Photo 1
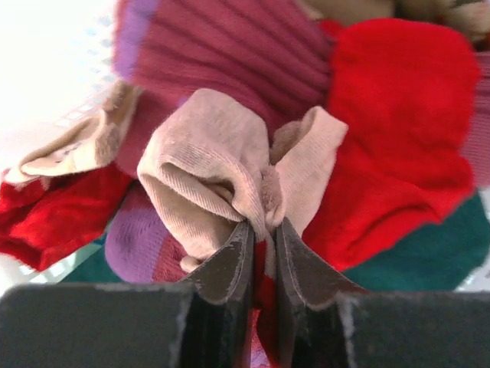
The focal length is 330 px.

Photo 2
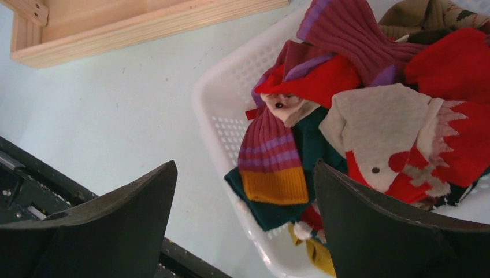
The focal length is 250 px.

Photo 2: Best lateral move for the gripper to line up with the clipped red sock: right.
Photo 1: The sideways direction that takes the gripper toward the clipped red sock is right.
